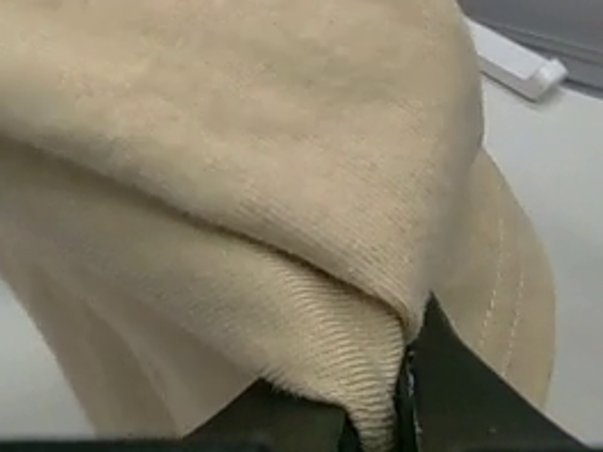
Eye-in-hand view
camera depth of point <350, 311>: 0.098 metres.
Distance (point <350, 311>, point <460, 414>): 0.017 metres.
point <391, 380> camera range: 0.096 metres.
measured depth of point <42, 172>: 0.111 metres.
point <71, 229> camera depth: 0.111 metres.
